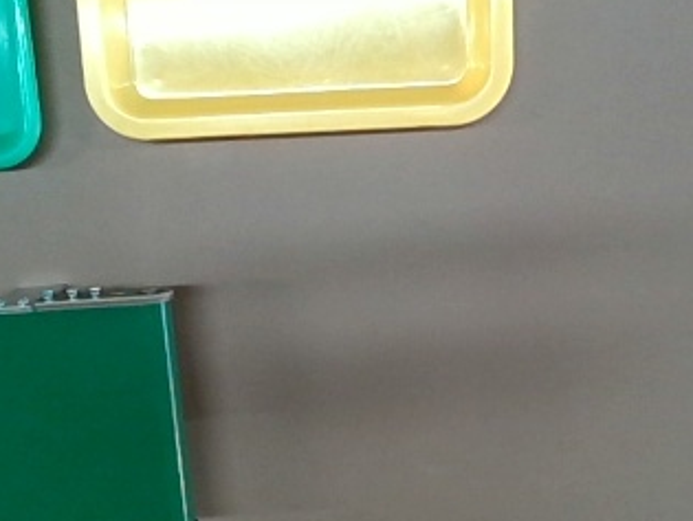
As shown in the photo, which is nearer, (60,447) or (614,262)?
(60,447)

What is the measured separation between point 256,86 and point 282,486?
0.277 meters

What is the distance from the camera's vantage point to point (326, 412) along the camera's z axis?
0.589 meters

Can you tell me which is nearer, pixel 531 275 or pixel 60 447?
pixel 60 447

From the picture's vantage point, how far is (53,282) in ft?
1.887

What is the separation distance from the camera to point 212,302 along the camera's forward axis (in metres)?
0.576

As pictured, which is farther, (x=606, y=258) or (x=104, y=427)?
(x=606, y=258)

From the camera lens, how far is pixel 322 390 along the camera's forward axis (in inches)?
23.09

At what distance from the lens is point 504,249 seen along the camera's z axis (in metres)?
0.567

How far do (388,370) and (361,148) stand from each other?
0.498 feet

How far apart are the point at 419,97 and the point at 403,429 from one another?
227 mm

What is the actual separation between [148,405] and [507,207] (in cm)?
26.2

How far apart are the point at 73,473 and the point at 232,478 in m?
0.115

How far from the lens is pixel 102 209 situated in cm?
56.6

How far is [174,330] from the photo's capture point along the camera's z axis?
58.0 centimetres

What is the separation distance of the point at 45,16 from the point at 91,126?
0.245 feet

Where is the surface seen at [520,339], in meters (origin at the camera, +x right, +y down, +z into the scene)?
(0.118, 0.054, 0.578)

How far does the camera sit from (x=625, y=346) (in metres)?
0.578

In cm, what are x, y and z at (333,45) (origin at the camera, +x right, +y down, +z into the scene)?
(-0.8, -13.8, 54.5)

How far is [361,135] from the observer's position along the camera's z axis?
55.4cm

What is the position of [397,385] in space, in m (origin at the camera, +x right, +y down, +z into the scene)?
(0.035, 0.086, 0.585)
